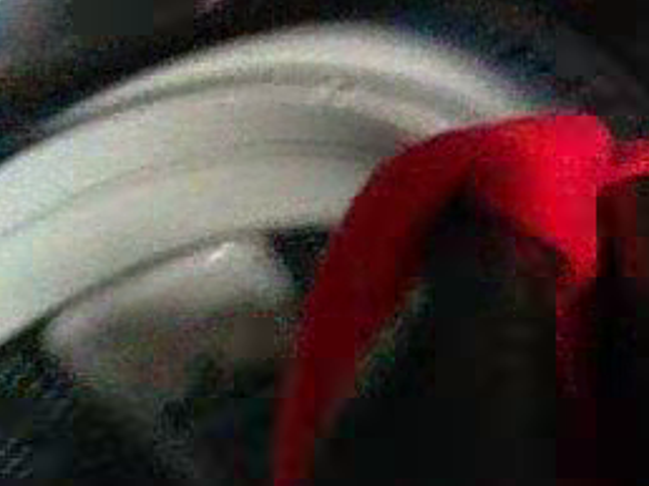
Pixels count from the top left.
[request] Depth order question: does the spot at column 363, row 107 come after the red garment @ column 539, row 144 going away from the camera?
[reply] Yes
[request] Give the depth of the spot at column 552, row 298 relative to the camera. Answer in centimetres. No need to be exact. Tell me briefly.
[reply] The estimated depth of the spot at column 552, row 298 from the camera is 7 cm.
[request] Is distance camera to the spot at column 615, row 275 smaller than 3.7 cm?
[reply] No
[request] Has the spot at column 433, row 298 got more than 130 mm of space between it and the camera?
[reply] No
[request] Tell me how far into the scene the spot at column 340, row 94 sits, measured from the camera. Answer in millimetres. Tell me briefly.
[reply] The distance between the lens and the spot at column 340, row 94 is 366 mm.
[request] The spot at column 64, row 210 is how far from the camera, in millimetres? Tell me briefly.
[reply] The camera sees the spot at column 64, row 210 at a depth of 464 mm.
